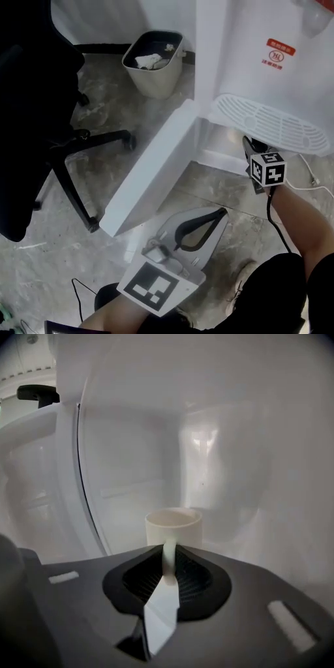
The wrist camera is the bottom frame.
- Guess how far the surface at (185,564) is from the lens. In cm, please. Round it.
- Close to 8 centimeters.
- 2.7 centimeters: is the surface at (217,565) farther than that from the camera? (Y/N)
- Y.
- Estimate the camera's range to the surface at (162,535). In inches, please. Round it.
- About 4 inches from the camera.
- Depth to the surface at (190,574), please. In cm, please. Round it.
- The depth is 7 centimeters.
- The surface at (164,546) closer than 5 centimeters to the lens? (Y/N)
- N.
